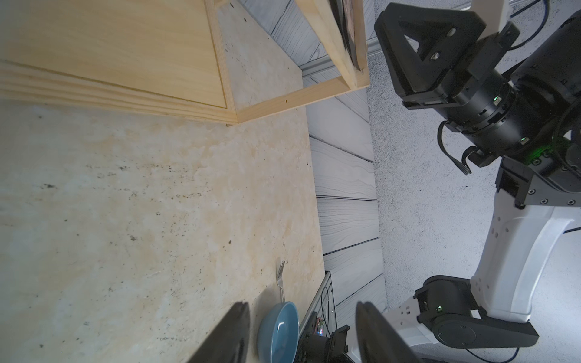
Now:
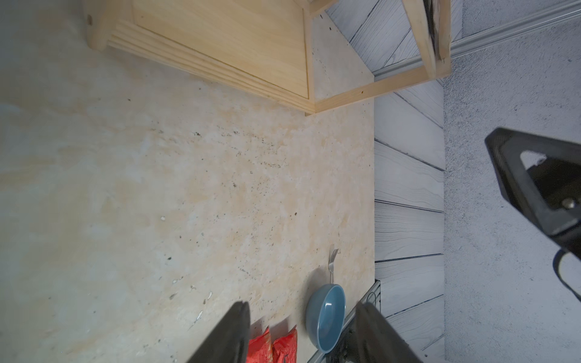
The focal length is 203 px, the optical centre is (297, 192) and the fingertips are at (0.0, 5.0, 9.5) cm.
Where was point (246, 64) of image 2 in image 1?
[122, 75]
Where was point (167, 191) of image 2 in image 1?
[3, 290]
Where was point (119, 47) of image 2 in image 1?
out of view
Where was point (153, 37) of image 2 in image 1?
out of view
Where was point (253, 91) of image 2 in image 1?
[140, 110]
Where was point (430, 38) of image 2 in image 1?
[347, 51]
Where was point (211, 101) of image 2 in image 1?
[68, 132]
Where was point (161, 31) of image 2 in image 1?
out of view
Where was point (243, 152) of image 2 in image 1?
[140, 191]
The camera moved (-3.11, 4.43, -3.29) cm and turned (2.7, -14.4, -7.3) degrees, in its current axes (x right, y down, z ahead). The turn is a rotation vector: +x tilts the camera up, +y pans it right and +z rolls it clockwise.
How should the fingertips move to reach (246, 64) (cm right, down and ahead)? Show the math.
Match in image 1: (122, 75)
Lens distortion: small
Corrected for the turn = (122, 75) rotated by (-2.7, 14.4, 7.3) degrees = (211, 89)
Parallax in x = 211 − 246 = -35 px
Pixels from centre = 211 − 297 = -86 px
Depth = (focal length × move right − pixels from centre × move ahead) ÷ parallax = (203 × (-3.11) − (-86) × (-3.29)) ÷ (-35) = (-631.33 − 282.94) ÷ (-35) = -914.27 ÷ (-35) = 26.1 cm
Right of the camera ≈ -6.6 cm
Down from the camera ≈ -15.4 cm
Offset = (right, down, depth) − fingertips = (-6.6, -15.4, 26.1) − (0.0, 5.0, 9.5) = (-6.6, -20.4, 16.6) cm
Between the fingers? no
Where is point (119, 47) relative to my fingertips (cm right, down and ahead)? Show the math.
Match in image 1: out of view, so can't triangulate
Estimated depth ≈ 16.6 cm
Right of the camera ≈ -14.5 cm
Down from the camera ≈ -11.1 cm
Offset = (right, down, depth) − fingertips = (-14.5, -11.1, 16.6) − (0.0, 5.0, 9.5) = (-14.5, -16.1, 7.1) cm
Between the fingers? no
